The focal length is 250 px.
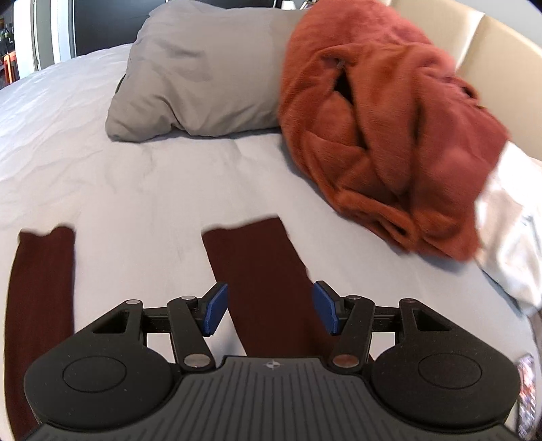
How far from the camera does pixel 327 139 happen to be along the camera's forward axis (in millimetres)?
315

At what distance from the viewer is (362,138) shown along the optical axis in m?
0.297

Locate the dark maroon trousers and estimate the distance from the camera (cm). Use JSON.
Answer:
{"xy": [261, 271], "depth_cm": 24.9}

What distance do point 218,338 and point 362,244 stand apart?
0.201 metres

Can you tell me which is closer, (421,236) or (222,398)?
(222,398)

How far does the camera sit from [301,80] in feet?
1.022

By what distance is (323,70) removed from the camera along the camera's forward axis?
30.8 cm

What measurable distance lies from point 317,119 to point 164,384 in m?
0.341

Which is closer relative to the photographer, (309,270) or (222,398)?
(222,398)

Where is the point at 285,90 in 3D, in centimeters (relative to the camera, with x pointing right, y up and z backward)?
(1.7, 20.0, -33.3)

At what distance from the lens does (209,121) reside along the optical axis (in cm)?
36.4

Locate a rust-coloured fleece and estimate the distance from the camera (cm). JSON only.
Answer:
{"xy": [383, 129], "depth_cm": 25.8}

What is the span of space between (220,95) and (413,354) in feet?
1.349

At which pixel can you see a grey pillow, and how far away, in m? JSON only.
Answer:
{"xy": [196, 75], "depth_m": 0.366}

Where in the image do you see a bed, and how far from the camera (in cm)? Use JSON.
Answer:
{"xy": [119, 163], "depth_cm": 31.1}

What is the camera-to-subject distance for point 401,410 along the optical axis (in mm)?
37

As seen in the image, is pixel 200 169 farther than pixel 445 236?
Yes

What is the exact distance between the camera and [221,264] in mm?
247

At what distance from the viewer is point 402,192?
0.979ft

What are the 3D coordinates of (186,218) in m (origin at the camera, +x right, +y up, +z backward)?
(-0.100, 0.010, -0.277)

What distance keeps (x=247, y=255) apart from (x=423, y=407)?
230mm
